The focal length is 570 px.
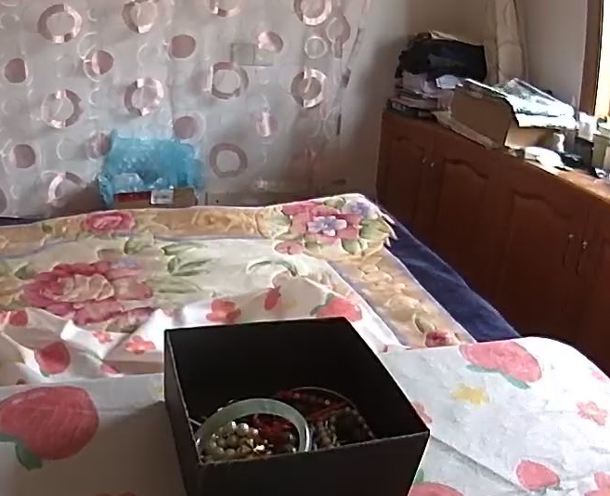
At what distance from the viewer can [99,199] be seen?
6.821 feet

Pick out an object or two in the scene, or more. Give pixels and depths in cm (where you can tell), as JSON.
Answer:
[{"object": "black open box", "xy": [304, 479], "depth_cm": 27.2}, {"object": "floral quilt", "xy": [118, 267], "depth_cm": 120.7}, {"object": "pale green bangle", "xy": [252, 409]}]

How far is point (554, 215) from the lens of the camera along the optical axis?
62.72 inches

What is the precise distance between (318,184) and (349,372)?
198.3 cm

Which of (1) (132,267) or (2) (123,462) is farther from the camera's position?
(1) (132,267)

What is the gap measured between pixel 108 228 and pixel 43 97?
82.6 centimetres

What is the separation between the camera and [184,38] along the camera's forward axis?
200.4 cm

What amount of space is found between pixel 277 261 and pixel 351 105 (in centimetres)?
121.7

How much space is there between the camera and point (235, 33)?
2055 millimetres

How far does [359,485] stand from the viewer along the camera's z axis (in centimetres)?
29.0

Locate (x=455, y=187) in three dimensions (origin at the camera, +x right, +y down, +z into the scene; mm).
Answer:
(548, -230, 2023)

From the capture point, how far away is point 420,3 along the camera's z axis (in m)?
2.288

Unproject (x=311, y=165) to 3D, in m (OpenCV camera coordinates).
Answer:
(0.033, -0.330, 2.293)

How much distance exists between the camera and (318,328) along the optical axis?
1.274 feet

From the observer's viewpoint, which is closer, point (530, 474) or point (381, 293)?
point (530, 474)

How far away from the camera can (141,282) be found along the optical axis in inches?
45.16

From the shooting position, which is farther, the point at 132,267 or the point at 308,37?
the point at 308,37

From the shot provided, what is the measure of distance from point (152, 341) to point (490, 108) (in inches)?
55.98
